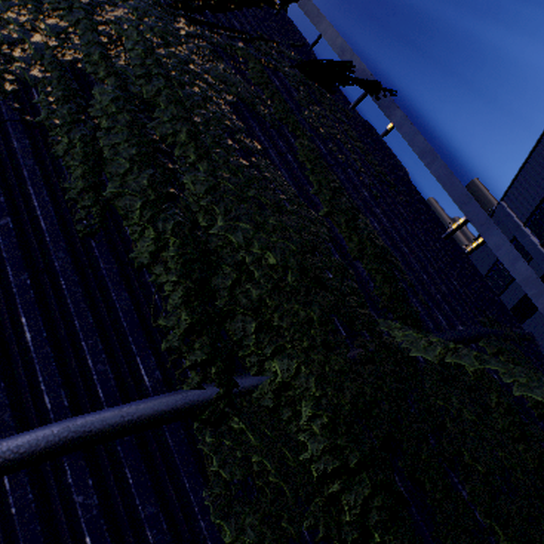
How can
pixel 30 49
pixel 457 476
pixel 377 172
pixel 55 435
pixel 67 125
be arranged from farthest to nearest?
pixel 377 172, pixel 30 49, pixel 67 125, pixel 457 476, pixel 55 435

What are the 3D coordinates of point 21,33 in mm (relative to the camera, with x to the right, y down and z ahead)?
(-1439, -1342, 2962)

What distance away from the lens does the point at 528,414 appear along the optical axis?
10.1ft

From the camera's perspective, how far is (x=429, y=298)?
3.40 metres

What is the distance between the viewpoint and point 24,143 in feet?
8.26

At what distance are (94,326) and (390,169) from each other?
4091 mm

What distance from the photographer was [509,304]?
118ft

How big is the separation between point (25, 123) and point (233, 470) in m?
2.08

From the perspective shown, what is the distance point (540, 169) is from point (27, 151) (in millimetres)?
32292

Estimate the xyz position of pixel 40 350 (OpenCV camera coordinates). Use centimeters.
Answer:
(-89, 31, 182)

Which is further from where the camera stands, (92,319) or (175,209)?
(175,209)

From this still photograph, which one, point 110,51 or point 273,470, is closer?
point 273,470

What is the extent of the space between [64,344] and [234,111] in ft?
7.72

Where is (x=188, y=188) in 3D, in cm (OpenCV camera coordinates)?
(-45, -43, 269)

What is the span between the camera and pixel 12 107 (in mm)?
2584

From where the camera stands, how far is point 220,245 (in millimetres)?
2498

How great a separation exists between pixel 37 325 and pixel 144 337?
42cm

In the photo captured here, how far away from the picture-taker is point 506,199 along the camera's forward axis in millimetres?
32653

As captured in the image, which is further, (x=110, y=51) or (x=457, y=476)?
(x=110, y=51)

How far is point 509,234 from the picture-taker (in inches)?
1318

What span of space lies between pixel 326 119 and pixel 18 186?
3093 millimetres

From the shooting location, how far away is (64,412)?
1.69 m

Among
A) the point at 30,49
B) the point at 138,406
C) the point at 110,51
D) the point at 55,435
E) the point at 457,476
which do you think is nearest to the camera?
the point at 55,435
